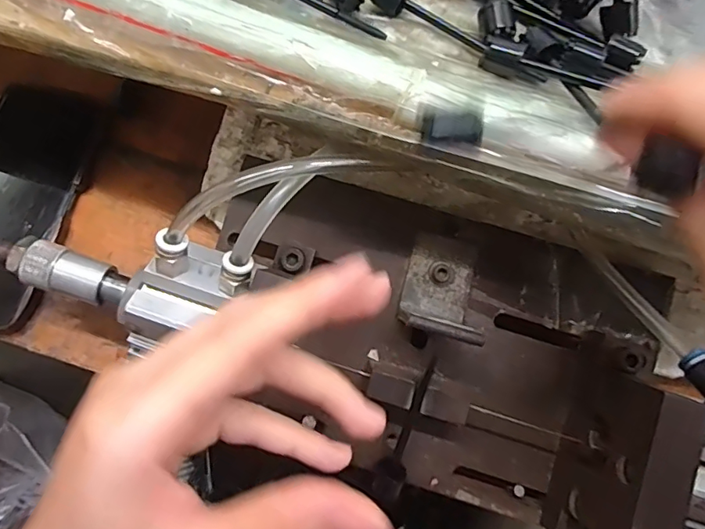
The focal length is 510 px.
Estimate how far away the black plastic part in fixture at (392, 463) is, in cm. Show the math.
Edge pixels: (436, 358), (373, 494)
Actual span ≈ 7.4 cm
Apparent span = √((436 − 373)² + (494 − 358)²) = 150 px
Depth = focal length × actual span ÷ apparent span = 510 × 7.4 ÷ 150 = 25.2 cm
